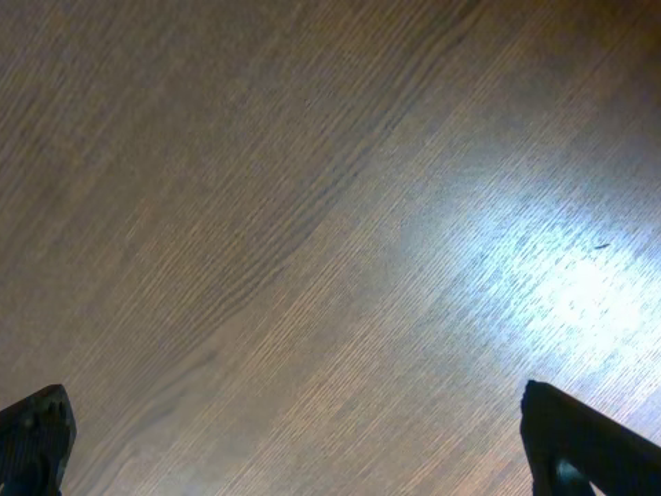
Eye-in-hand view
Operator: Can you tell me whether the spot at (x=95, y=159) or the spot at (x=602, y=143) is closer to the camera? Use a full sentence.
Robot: The spot at (x=95, y=159) and the spot at (x=602, y=143) differ in depth, and the closer of them is the spot at (x=95, y=159).
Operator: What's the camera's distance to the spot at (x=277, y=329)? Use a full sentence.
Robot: The picture puts the spot at (x=277, y=329) at a depth of 30.9 cm.
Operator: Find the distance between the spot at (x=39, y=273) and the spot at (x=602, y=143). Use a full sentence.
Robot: The 3D distance between the spot at (x=39, y=273) and the spot at (x=602, y=143) comes to 38.3 cm.
